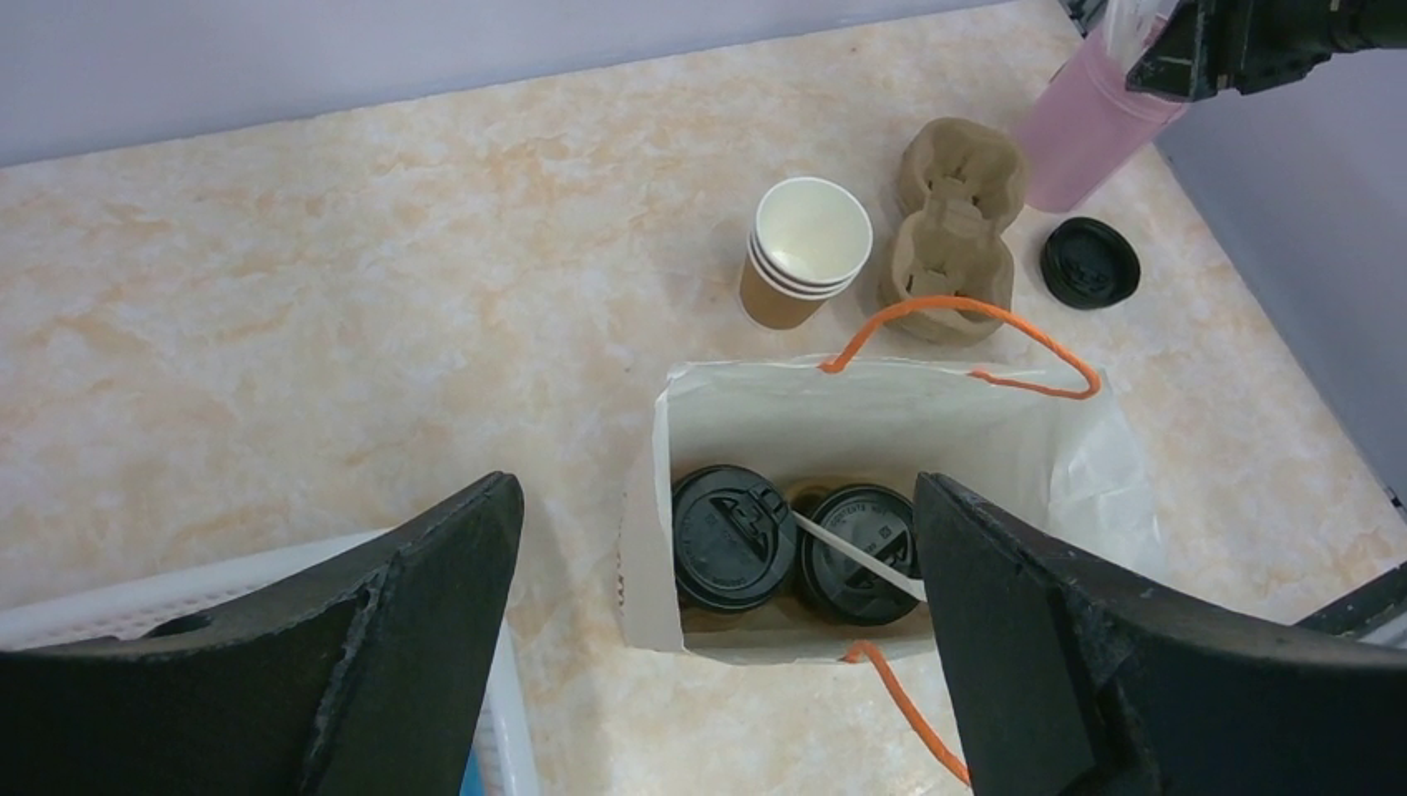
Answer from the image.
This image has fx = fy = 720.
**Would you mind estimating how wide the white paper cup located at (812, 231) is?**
Roughly 88 mm.

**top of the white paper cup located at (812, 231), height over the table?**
Roughly 117 mm.

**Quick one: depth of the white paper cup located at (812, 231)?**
Roughly 526 mm.

